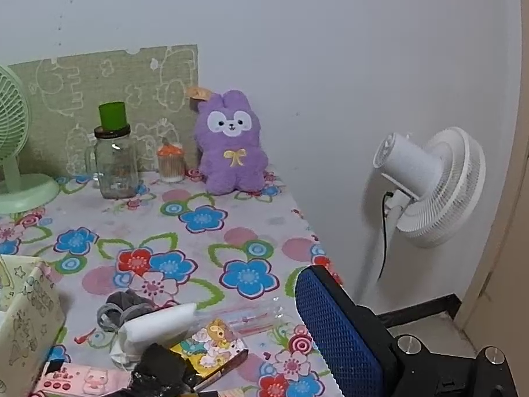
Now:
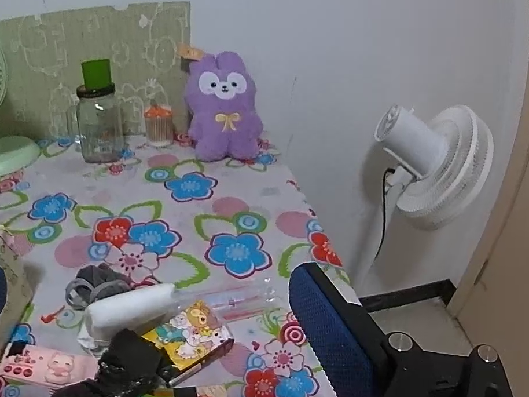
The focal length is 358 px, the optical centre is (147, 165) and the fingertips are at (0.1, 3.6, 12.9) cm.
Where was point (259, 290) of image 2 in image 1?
[269, 308]
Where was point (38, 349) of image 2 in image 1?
[74, 366]
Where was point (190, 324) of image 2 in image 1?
[210, 338]
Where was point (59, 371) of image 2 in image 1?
[95, 384]
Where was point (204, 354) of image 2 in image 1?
[223, 363]
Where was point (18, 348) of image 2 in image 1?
[56, 366]
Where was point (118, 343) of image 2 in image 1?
[149, 356]
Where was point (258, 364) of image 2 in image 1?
[270, 371]
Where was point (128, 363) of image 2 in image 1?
[158, 372]
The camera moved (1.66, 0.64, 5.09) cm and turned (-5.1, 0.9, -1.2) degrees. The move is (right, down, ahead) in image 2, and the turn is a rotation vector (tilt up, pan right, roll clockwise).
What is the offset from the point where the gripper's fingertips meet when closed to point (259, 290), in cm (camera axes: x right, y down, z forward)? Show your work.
In image 1: (269, 308)
Lens distortion: too large to triangulate
Estimated depth ≈ 33.9 cm
Right of the camera ≈ 11.6 cm
Down from the camera ≈ 12.9 cm
From the fingertips = (right, down, depth) - fingertips = (11.6, 12.9, 33.9) - (0.1, 3.6, 12.9) = (11.5, 9.3, 21.0) cm
Between the fingers? no
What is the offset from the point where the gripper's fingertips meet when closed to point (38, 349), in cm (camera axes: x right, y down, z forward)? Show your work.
In image 1: (74, 366)
Lens distortion: too large to triangulate
Estimated depth ≈ 29.3 cm
Right of the camera ≈ -10.2 cm
Down from the camera ≈ 17.3 cm
From the fingertips = (right, down, depth) - fingertips = (-10.2, 17.3, 29.3) - (0.1, 3.6, 12.9) = (-10.3, 13.7, 16.4) cm
Between the fingers? no
